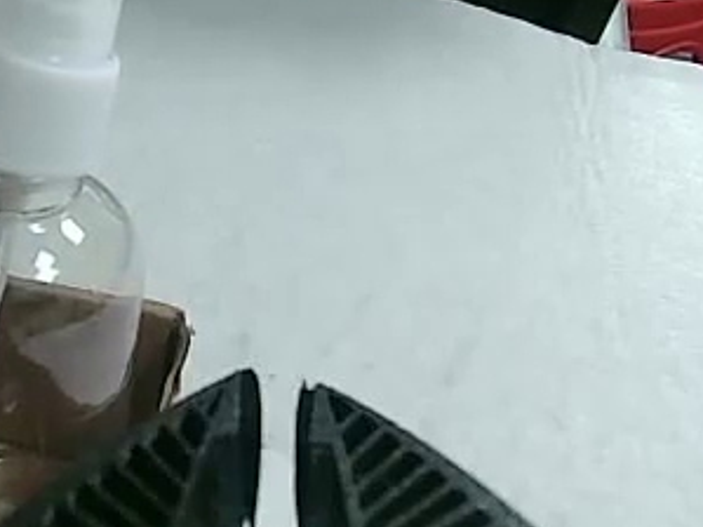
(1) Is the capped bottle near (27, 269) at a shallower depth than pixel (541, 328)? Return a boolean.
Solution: True
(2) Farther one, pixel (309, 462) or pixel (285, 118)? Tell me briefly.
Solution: Farther: pixel (285, 118)
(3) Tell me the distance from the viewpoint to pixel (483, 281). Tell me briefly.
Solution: 12.8 in, roughly.
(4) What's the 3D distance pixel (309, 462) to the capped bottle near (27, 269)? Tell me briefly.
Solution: I'd say 2.3 in.
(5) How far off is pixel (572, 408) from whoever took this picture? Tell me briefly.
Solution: I'd say 11.6 in.
